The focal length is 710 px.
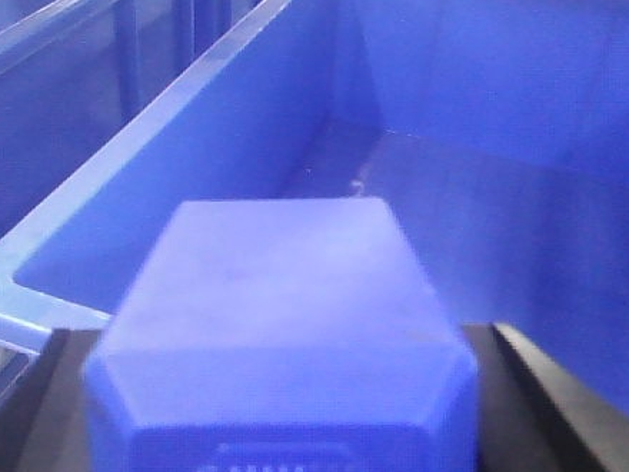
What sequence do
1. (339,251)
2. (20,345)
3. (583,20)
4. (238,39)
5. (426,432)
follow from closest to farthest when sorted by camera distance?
(426,432)
(339,251)
(20,345)
(238,39)
(583,20)

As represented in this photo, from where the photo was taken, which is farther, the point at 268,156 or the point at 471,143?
the point at 471,143

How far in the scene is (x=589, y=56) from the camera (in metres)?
0.577

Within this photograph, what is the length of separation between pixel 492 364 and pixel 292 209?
0.039m

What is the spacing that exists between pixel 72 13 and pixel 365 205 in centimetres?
40.5

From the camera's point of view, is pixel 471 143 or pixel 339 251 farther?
pixel 471 143

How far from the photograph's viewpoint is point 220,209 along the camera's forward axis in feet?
0.381

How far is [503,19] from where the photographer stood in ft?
1.906

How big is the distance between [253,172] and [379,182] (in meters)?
0.142

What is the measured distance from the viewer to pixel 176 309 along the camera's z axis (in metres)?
0.082

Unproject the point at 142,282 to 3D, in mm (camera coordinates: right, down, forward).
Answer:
(-22, 6, 89)

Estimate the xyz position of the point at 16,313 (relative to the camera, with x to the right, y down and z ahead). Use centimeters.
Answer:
(-10.9, 2.8, 25.8)

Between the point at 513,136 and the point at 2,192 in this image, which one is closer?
the point at 2,192

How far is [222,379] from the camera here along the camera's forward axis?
71mm

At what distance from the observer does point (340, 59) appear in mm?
643

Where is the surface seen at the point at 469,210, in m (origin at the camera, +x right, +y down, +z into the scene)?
(0.127, -0.021, 0.589)

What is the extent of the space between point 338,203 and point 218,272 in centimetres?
3.2

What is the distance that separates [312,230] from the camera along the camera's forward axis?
106 millimetres

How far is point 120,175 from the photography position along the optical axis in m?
0.331

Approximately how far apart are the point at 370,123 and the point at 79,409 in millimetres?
603

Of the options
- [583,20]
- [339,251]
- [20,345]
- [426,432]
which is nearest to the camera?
[426,432]

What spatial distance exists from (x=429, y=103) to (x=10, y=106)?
0.364 m

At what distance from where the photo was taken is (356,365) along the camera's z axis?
0.239ft
